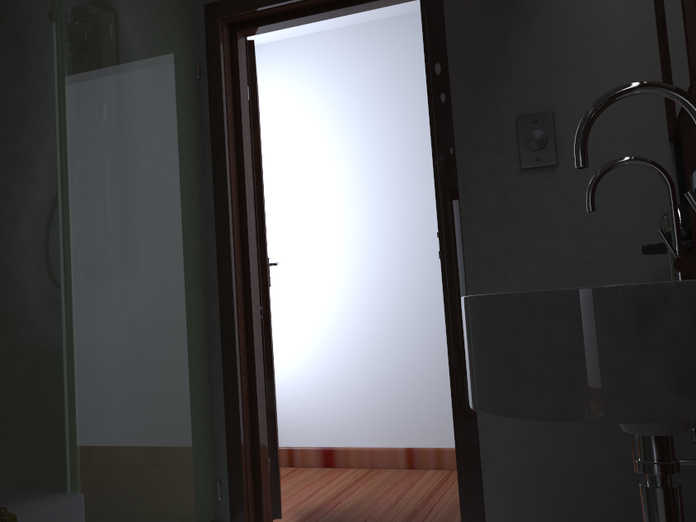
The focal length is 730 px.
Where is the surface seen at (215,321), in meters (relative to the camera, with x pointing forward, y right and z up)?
(2.55, -0.46, -0.21)

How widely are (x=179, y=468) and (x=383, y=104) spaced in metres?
2.43

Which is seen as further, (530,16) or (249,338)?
(249,338)

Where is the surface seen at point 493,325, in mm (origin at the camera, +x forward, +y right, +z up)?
(999, 197, -87)

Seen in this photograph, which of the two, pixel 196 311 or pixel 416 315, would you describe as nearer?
pixel 196 311

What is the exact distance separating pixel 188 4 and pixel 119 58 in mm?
534

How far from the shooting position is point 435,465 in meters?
3.85

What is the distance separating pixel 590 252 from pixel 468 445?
0.68 metres

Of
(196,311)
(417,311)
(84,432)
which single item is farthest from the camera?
(417,311)

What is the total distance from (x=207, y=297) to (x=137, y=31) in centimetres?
91

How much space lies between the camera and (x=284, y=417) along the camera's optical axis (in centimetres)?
417

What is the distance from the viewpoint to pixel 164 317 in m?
2.30

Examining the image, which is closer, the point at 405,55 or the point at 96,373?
the point at 96,373

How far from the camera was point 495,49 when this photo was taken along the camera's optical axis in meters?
2.27

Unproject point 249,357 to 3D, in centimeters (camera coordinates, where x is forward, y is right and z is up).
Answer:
(259, -35, -34)

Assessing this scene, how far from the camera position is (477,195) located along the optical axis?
2268mm

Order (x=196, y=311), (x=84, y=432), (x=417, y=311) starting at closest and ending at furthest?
(x=84, y=432), (x=196, y=311), (x=417, y=311)

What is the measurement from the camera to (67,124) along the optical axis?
1888 mm

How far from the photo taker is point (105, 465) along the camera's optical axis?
198 cm

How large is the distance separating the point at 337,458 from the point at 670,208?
9.11 ft

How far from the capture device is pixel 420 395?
3.91 metres

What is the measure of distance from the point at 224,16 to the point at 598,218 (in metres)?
1.47

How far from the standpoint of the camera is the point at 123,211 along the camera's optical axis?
7.02 feet
